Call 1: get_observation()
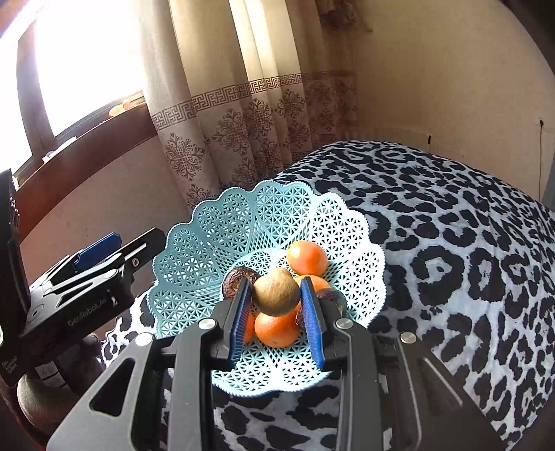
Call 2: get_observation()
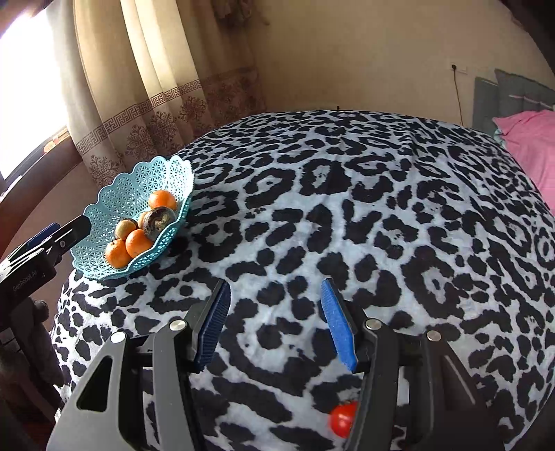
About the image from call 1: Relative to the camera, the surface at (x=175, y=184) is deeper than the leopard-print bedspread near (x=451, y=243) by 42.0 cm.
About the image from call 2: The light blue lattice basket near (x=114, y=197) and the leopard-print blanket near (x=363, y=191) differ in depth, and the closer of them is the leopard-print blanket.
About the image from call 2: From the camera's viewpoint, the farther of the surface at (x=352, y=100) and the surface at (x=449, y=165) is the surface at (x=352, y=100).
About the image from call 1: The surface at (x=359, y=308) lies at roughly 15.6 cm from the camera.
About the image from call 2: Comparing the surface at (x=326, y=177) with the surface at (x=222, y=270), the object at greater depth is the surface at (x=326, y=177).
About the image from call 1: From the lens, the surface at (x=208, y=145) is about 57.1 cm away.
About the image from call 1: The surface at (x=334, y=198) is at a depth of 21.3 cm.
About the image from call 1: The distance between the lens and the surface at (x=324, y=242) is 22.5 cm.
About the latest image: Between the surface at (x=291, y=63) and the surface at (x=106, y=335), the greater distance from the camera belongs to the surface at (x=291, y=63).
